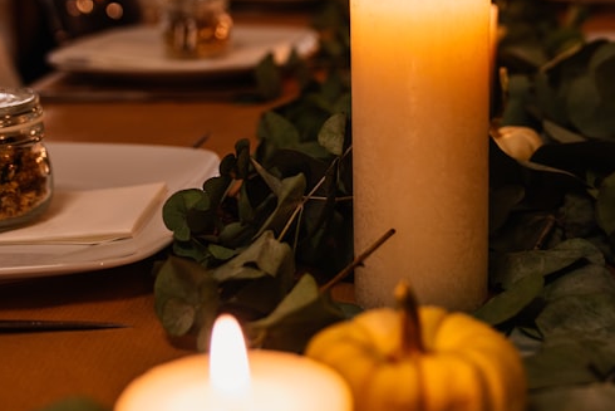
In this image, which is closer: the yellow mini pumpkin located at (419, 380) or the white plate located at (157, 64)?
It's the yellow mini pumpkin.
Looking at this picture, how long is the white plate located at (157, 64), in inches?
Roughly 9.5 in.
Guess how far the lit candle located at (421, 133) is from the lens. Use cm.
I'd say 85.0 cm.
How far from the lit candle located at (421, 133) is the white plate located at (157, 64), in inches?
Roughly 25.2 in in a straight line.
